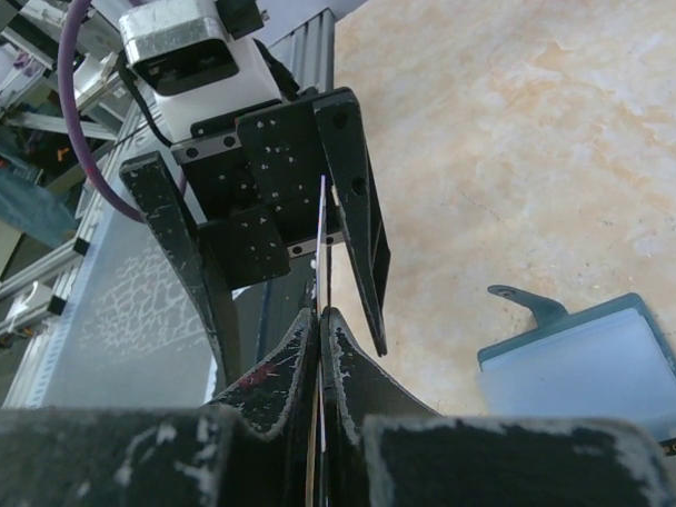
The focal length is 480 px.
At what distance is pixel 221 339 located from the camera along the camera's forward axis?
23.2cm

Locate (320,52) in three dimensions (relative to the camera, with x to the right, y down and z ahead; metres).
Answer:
(-0.026, -0.298, 0.711)

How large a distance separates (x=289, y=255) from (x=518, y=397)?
0.526ft

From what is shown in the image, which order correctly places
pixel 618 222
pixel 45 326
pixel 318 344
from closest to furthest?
pixel 318 344, pixel 618 222, pixel 45 326

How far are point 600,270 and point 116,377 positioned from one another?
533mm

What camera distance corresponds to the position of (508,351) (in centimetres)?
30.3

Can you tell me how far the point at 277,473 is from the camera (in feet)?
0.156

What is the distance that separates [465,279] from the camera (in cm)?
36.9

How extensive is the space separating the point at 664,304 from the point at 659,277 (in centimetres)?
1.8

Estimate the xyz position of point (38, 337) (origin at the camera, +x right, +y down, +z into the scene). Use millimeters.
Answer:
(-493, 138, 780)

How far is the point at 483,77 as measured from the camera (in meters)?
0.477

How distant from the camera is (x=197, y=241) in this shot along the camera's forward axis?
23.9cm

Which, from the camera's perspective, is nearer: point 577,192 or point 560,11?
point 577,192

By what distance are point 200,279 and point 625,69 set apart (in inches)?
14.46

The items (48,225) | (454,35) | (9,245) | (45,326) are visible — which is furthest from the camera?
(9,245)

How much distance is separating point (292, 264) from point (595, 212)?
11.01 inches

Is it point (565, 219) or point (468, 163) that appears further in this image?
point (468, 163)

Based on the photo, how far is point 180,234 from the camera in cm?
23.1

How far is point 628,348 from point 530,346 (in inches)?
2.06

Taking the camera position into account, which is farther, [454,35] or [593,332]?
[454,35]

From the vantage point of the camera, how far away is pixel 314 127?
0.233 metres

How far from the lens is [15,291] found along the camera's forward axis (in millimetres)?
921

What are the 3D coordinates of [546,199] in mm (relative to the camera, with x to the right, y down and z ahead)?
(157, -41, 363)
